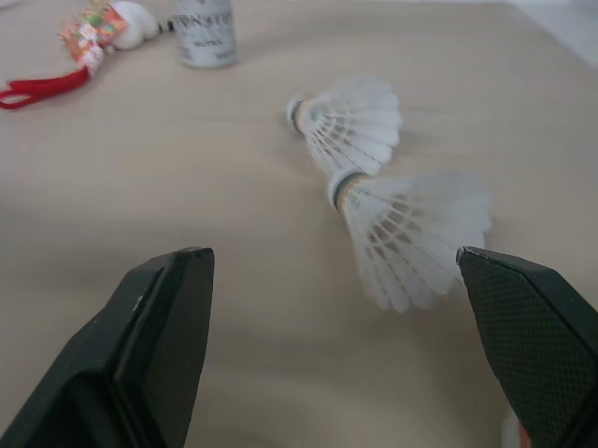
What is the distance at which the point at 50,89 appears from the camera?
29.3 cm

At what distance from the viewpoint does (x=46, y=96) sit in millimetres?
294

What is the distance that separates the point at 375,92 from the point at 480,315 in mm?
172

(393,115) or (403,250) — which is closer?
(403,250)

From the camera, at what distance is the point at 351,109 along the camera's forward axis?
0.228 metres

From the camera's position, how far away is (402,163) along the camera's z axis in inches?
8.34

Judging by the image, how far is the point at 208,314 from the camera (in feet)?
0.302

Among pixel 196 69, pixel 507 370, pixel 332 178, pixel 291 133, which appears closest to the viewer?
pixel 507 370

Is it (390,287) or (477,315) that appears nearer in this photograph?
(477,315)

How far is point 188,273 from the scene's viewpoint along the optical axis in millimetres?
77

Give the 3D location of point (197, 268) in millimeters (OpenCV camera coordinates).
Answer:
(-24, 10, 84)

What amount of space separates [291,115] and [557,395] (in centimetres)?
22.3

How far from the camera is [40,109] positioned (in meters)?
0.278

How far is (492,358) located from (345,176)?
112 millimetres

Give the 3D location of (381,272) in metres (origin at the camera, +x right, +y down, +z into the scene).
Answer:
(0.031, 0.018, 0.141)

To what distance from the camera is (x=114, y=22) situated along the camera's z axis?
36.0 centimetres

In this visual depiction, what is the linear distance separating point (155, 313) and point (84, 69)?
13.44 inches

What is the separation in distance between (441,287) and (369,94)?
0.141 metres

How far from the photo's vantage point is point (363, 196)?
0.157 meters

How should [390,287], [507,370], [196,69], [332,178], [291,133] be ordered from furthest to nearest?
[196,69] → [291,133] → [332,178] → [390,287] → [507,370]

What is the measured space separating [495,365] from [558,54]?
366 mm

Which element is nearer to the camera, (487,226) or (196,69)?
(487,226)

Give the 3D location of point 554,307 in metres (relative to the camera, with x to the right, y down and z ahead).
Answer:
(0.046, 0.015, 0.066)
